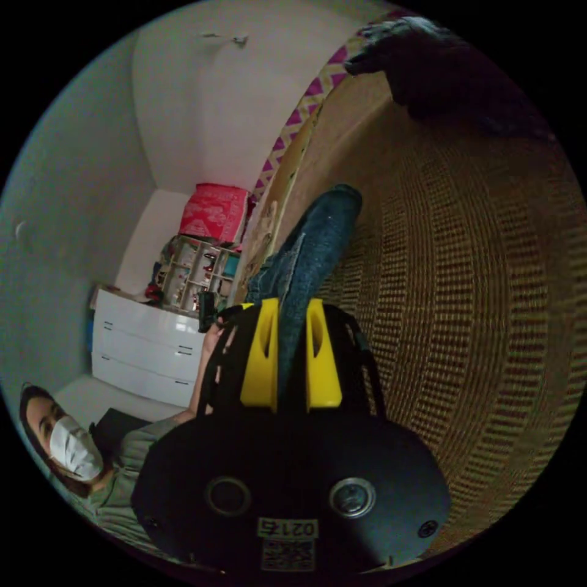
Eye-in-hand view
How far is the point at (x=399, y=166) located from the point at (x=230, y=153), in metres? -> roughly 2.67 metres
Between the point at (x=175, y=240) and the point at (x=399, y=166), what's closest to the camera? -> the point at (x=399, y=166)
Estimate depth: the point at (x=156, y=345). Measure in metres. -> roughly 2.17 metres
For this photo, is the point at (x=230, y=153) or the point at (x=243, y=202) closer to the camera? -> the point at (x=230, y=153)
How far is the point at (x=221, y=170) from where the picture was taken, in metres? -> roughly 2.17 metres
